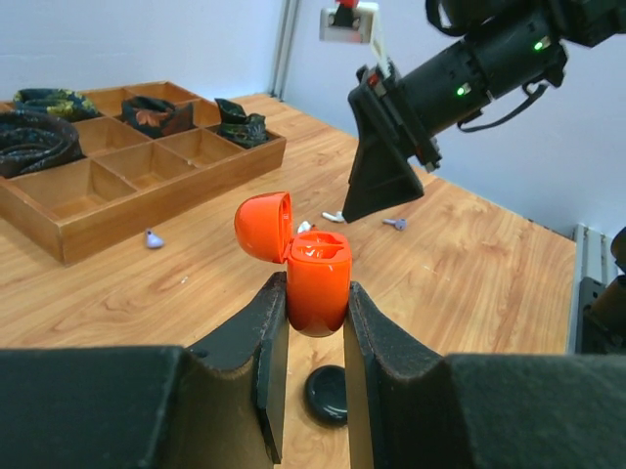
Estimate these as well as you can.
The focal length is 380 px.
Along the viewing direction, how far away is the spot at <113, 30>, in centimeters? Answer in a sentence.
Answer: The range from the camera to the spot at <113, 30> is 56.8 cm.
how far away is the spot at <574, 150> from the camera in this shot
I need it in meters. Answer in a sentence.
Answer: The distance between the lens and the spot at <574, 150> is 0.673 m.
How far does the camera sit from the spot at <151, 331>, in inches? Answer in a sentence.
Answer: The spot at <151, 331> has a depth from the camera of 12.5 in.
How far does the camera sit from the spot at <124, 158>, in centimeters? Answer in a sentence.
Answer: From the viewpoint of this photo, the spot at <124, 158> is 45.2 cm away.
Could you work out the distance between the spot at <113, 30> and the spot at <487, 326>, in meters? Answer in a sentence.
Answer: The distance separating the spot at <113, 30> and the spot at <487, 326> is roughly 0.660 m.
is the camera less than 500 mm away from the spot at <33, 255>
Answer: yes
